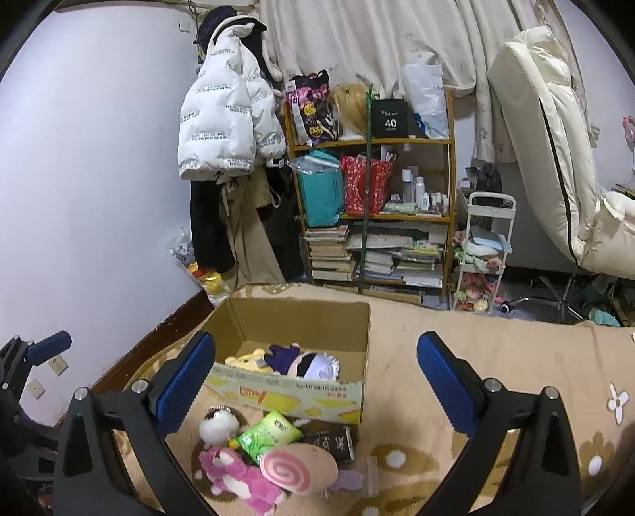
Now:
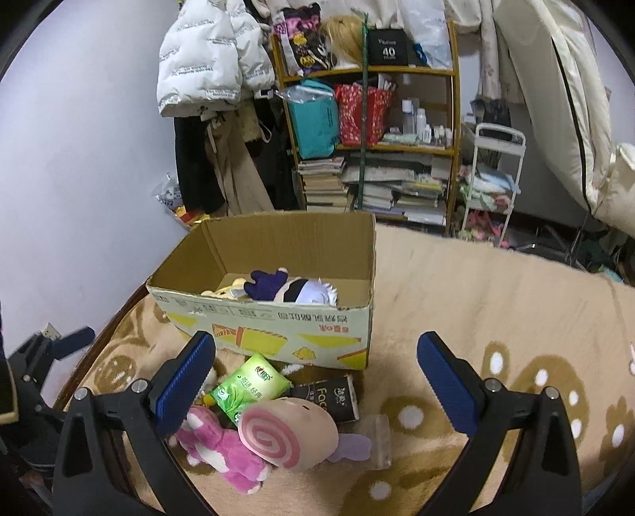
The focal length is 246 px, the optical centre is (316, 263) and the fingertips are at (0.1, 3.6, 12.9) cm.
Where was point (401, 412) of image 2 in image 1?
[388, 455]
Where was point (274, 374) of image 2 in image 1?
[289, 426]
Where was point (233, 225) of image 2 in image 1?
[255, 305]
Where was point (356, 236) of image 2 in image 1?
[356, 321]
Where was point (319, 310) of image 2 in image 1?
[326, 383]
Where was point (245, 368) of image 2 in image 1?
[265, 421]
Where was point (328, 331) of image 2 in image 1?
[331, 396]
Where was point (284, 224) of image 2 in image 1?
[298, 308]
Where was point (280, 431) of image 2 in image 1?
[295, 465]
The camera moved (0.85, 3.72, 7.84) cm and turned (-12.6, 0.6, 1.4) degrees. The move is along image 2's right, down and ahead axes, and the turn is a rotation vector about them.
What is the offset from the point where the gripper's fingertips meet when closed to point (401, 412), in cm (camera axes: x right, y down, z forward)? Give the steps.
Match in image 1: (388, 455)
Lens distortion: too large to triangulate
Depth by eye ≈ 20.6 cm
Right of the camera ≈ 8.7 cm
Down from the camera ≈ 15.2 cm
Offset = (right, down, depth) - fingertips = (8.7, 15.2, 20.6) - (0.1, 3.6, 12.9) = (8.6, 11.6, 7.7) cm
Between the fingers? no
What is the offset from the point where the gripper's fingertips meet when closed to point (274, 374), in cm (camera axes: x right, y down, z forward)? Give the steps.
Match in image 1: (289, 426)
Lens distortion: significant, but it mostly cancels in the depth
Corrected for the turn = (289, 426) rotated by (12.6, -0.6, -1.4) degrees = (292, 358)
Shift in x = 292 - 274 = 18 px
Pixels from centre = 292 - 316 = -24 px
Depth = (focal length * move right - pixels from centre * move ahead) / shift = (246 * 0.85 - (-24) * 7.84) / 18 = (209.1 - (-188.16)) / 18 = 397.26 / 18 = 22.1 cm
Right of the camera ≈ -4.1 cm
Down from the camera ≈ 10.9 cm
Offset = (right, down, depth) - fingertips = (-4.1, 10.9, 22.1) - (0.1, 3.6, 12.9) = (-4.2, 7.3, 9.2) cm
Between the fingers? no
